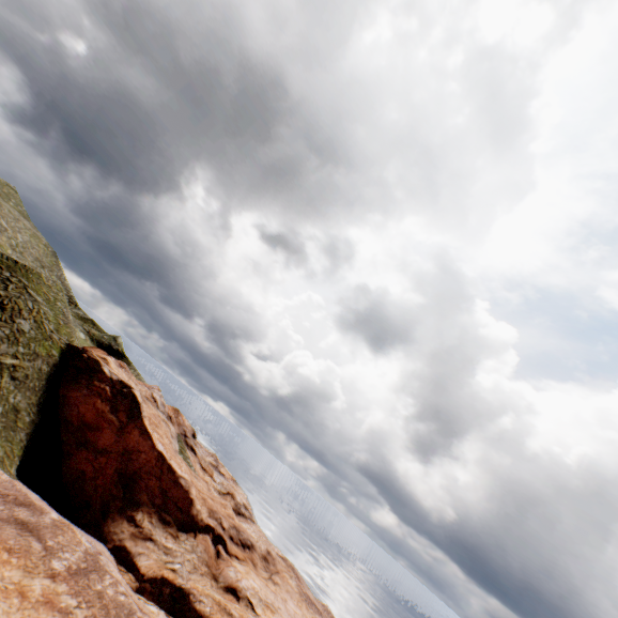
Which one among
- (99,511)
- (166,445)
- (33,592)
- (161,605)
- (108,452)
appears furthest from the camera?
(166,445)

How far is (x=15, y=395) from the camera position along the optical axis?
29.9 meters

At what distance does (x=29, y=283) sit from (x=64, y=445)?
18.6m

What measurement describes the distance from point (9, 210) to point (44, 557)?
69.0m

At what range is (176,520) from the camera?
117 ft

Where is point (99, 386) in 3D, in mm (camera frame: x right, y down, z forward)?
(-22986, 8484, 36865)

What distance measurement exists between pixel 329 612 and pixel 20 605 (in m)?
45.3

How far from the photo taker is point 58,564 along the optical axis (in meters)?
18.8

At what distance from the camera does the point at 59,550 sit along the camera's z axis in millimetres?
19535

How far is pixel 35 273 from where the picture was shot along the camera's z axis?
40.2 metres

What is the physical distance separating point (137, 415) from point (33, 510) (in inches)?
620

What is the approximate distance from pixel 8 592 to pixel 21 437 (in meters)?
16.6

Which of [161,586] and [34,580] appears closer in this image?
[34,580]

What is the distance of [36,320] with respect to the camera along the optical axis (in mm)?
35242

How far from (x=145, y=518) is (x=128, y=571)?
16.0 feet

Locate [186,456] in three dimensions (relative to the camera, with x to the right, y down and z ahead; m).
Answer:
(-18.08, 21.48, 49.68)

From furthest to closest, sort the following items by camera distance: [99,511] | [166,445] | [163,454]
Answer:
[166,445] → [163,454] → [99,511]

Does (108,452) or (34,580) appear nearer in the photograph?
(34,580)

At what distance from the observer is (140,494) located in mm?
34110

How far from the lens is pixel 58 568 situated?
61.1 feet

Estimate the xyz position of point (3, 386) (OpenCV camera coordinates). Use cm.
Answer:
(-2676, 678, 2923)

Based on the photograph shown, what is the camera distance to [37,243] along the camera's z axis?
6704cm

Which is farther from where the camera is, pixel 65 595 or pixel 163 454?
pixel 163 454
